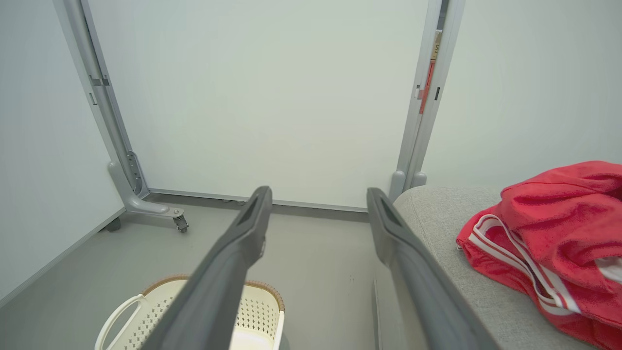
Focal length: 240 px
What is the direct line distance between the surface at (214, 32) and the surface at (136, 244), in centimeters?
72.0
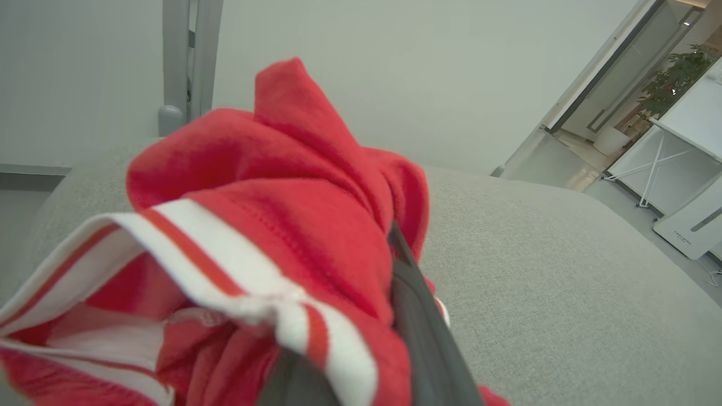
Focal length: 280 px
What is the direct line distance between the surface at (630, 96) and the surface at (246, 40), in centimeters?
472.6
